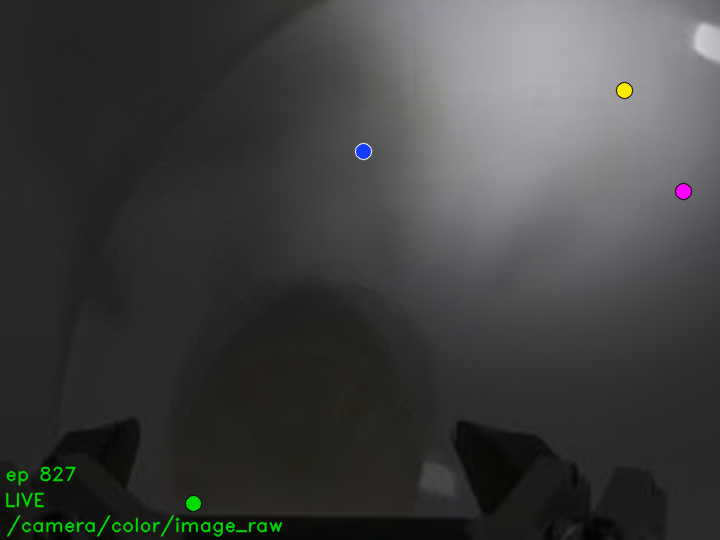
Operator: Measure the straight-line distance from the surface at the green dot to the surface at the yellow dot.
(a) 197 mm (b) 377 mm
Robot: a
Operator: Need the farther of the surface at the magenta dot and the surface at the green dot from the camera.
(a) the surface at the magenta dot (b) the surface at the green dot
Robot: a
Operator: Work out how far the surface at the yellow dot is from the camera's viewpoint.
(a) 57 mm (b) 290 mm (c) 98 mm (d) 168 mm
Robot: b
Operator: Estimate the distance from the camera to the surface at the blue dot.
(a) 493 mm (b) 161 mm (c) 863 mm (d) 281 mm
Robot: d
